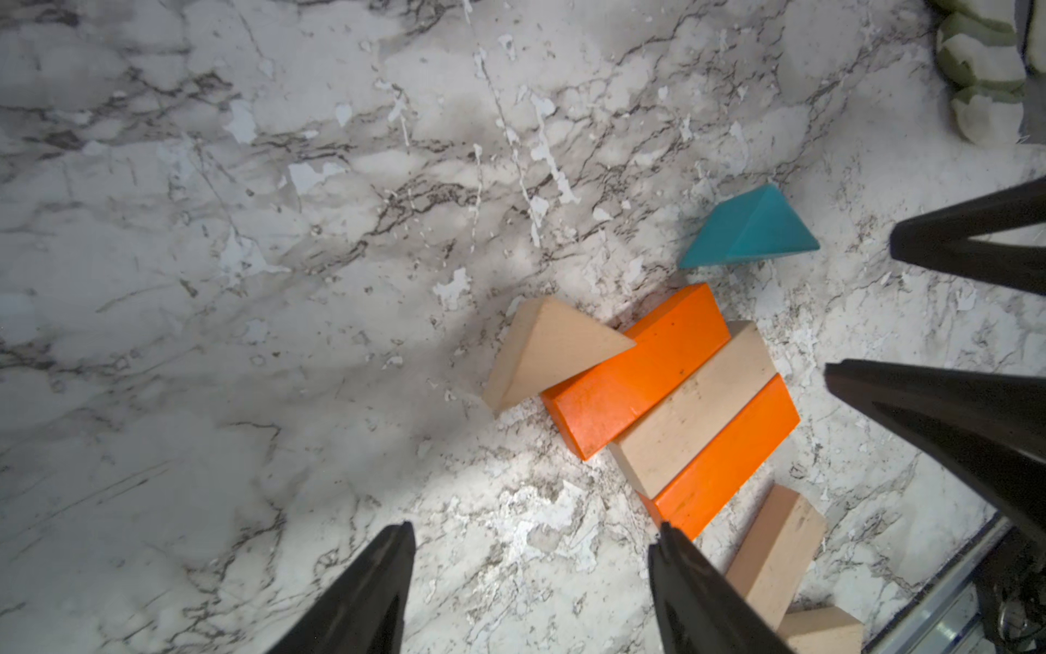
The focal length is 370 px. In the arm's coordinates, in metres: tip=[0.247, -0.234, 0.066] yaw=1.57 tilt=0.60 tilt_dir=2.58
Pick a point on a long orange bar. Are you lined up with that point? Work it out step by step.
Long orange bar: pixel (597, 403)
Going straight down, the gripper lands at: (481, 472)
Offset right in the image ≈ 0.044 m
Offset up in the image ≈ 0.025 m
Image right, in the arm's axes = (cos(yaw), sin(yaw)) = (cos(1.57), sin(1.57)) = (0.001, 1.000)
Image up, in the arm's axes = (-sin(yaw), cos(yaw)) = (-1.000, 0.001)
Move = offset right × image right + offset up × image up = 0.044 × (0.001, 1.000) + 0.025 × (-1.000, 0.001) = (-0.025, 0.044) m
Goal = tip + move = (0.247, -0.234) + (-0.025, 0.044) = (0.222, -0.190) m
Length of the move = √((-0.025)² + 0.044²) = 0.051 m
Lined up (within 0.02 m)? 0.051 ≥ 0.02, so no
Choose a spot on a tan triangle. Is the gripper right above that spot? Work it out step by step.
Tan triangle: pixel (557, 341)
Going straight down, the gripper lands at: (481, 472)
Offset right in the image ≈ 0.022 m
Offset up in the image ≈ 0.048 m
Image right, in the arm's axes = (cos(yaw), sin(yaw)) = (cos(1.57), sin(1.57)) = (0.001, 1.000)
Image up, in the arm's axes = (-sin(yaw), cos(yaw)) = (-1.000, 0.001)
Move = offset right × image right + offset up × image up = 0.022 × (0.001, 1.000) + 0.048 × (-1.000, 0.001) = (-0.048, 0.022) m
Goal = tip + move = (0.247, -0.234) + (-0.048, 0.022) = (0.199, -0.212) m
Length of the move = √((-0.048)² + 0.022²) = 0.053 m
Lined up (within 0.02 m)? 0.053 ≥ 0.02, so no
